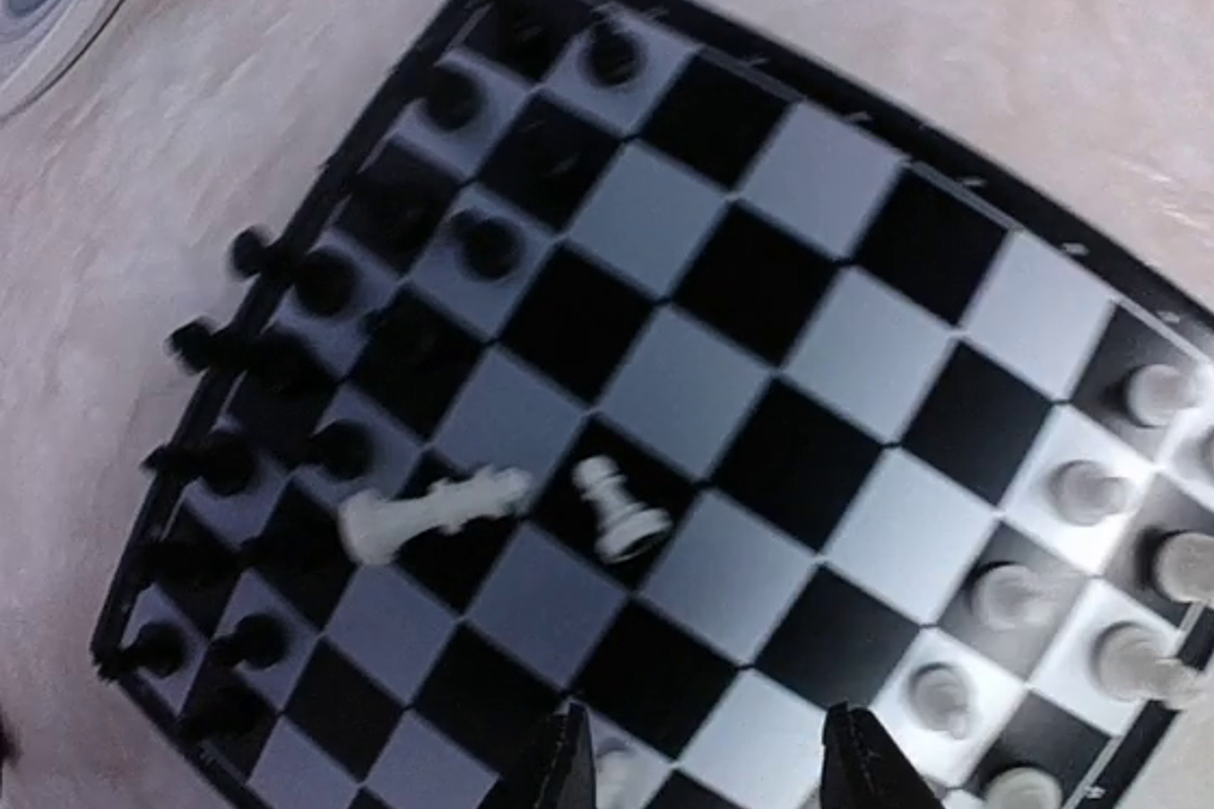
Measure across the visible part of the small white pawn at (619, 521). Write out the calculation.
Physical span ≈ 2.5 cm
Opposite edges: (573, 475), (645, 547)
Apparent span = sqrt((645 - 573)^2 + (547 - 475)^2) = 102 px
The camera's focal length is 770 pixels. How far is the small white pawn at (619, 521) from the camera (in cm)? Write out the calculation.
Depth = focal length * physical span / apparent span = 770 * 2.5 / 102 = 18.9 cm
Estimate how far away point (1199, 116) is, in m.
0.195
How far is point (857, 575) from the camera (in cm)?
17.3
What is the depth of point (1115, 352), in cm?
17.4
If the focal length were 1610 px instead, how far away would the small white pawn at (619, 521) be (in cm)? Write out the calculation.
Depth = focal length * physical span / apparent span = 1610 * 2.5 / 102 = 39.5 cm
